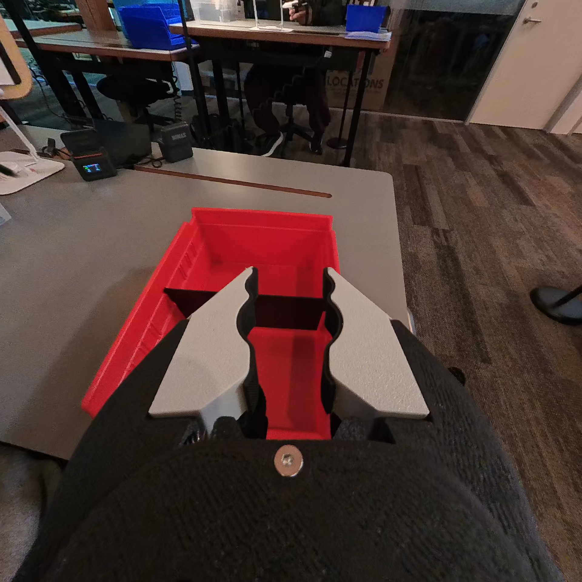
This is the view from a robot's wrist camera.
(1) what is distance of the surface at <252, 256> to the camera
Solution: 0.421 m.
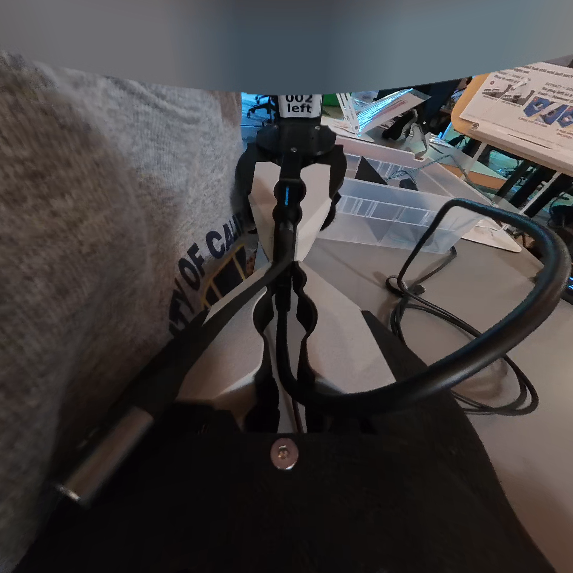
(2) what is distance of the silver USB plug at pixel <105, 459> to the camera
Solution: 0.053 m.
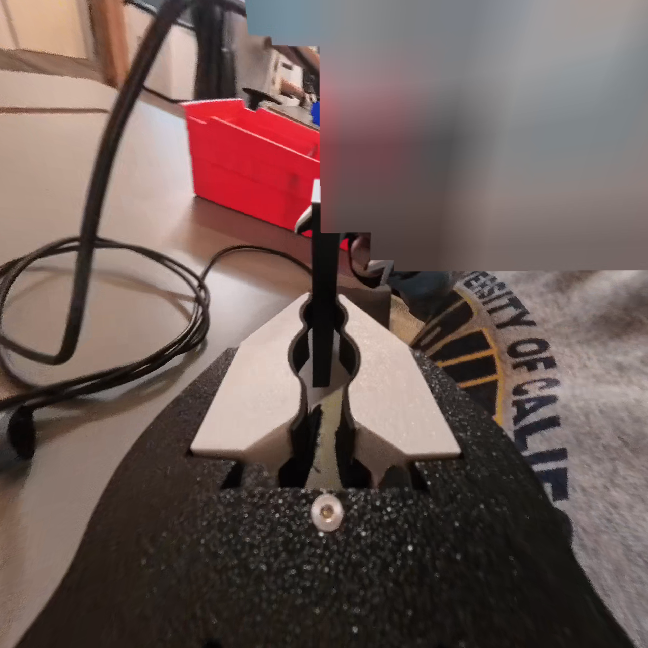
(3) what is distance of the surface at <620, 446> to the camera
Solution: 0.100 m.
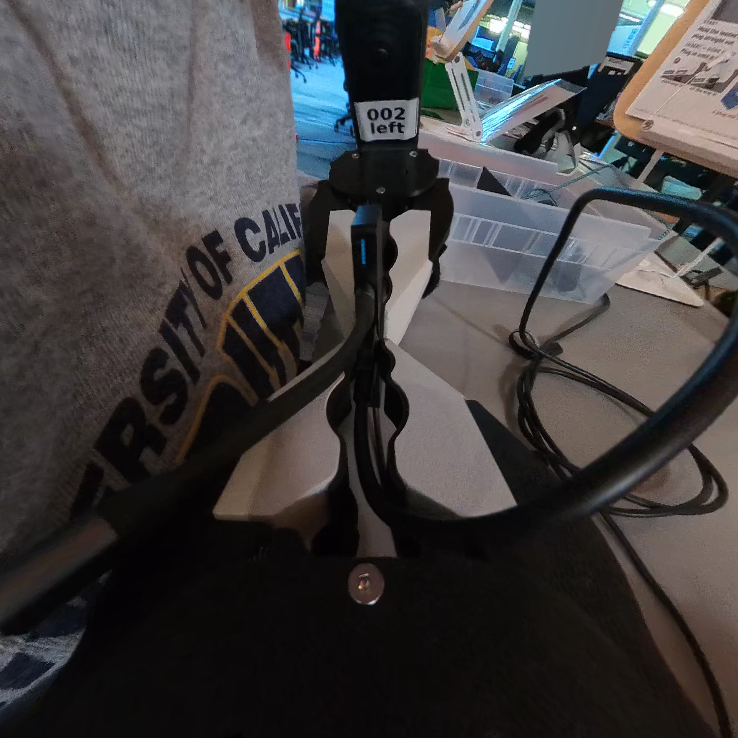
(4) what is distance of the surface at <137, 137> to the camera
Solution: 0.084 m.
